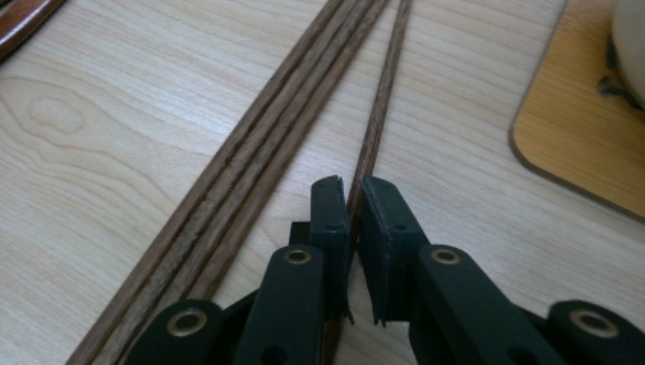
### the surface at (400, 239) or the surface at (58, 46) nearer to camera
the surface at (400, 239)

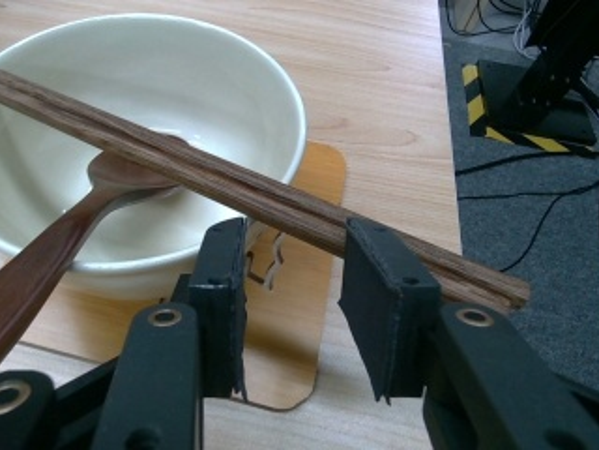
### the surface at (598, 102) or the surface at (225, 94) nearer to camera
the surface at (225, 94)

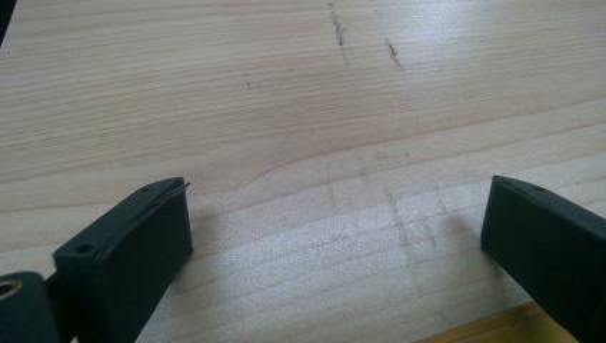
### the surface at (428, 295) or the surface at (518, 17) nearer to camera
the surface at (428, 295)

